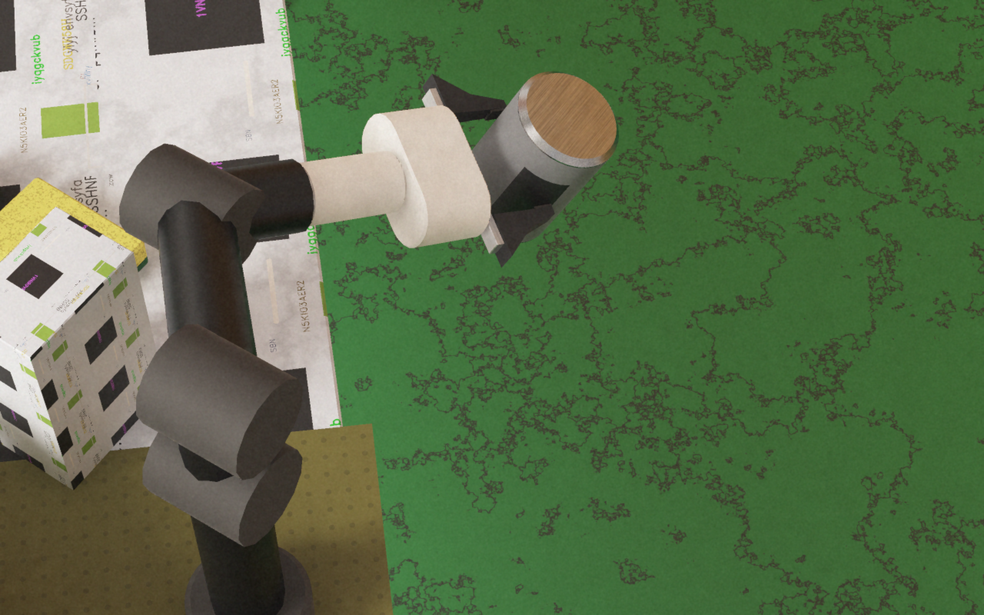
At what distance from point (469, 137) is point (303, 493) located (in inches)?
46.07

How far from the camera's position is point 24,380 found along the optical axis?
1.220 meters

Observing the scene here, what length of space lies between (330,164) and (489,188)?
13.2 cm

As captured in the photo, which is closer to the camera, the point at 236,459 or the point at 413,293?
the point at 236,459

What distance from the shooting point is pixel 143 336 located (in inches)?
51.12

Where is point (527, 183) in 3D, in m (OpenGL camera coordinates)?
(0.023, 0.082, -1.299)

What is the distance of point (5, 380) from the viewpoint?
1.241 m

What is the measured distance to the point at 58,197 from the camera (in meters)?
1.428

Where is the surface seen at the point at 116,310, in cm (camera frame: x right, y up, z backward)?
(-23.7, -0.2, -124.9)

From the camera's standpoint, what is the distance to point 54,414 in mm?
1246

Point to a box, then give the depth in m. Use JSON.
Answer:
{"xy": [70, 346], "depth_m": 1.221}

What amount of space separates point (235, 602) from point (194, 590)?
0.056 metres

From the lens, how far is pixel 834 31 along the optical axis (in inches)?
100.22

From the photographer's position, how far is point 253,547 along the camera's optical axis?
1.147 meters

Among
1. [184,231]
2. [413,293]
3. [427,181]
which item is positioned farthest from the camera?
[413,293]

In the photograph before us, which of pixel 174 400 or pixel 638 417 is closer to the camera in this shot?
pixel 174 400

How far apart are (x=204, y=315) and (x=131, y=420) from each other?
0.283 m

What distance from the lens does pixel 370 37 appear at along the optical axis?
8.298 ft
